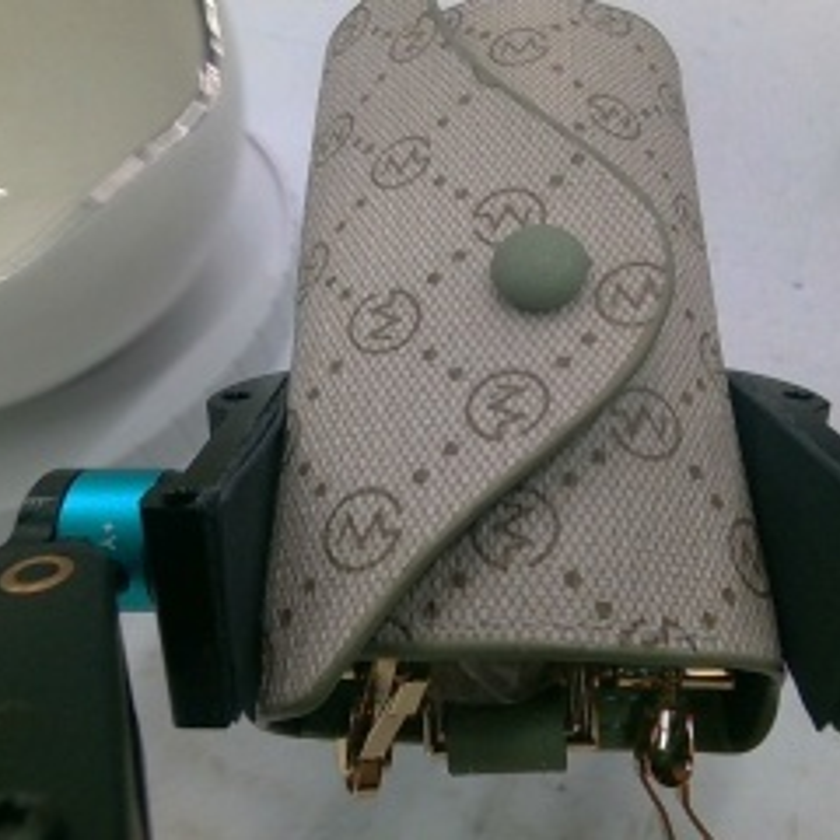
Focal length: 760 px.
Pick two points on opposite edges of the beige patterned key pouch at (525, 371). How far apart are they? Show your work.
Actual span ~ 4.5 cm
Edge pixels: (295, 367), (722, 375)
Span in the image = sqrt((722 - 295)**2 + (375 - 367)**2) = 427 px
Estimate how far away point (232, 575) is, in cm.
6.9
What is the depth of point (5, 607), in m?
0.061
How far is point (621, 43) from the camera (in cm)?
10.4
